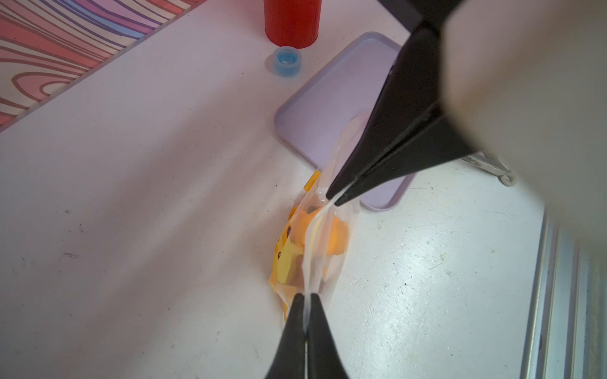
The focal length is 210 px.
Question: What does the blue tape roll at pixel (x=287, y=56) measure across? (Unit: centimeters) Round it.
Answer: 5 centimeters

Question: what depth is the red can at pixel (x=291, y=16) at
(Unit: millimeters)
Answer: 368 millimeters

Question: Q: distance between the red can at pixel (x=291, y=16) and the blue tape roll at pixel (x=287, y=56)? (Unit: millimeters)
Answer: 58 millimeters

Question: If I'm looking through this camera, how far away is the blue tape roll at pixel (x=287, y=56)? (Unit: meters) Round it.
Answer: 0.38 meters

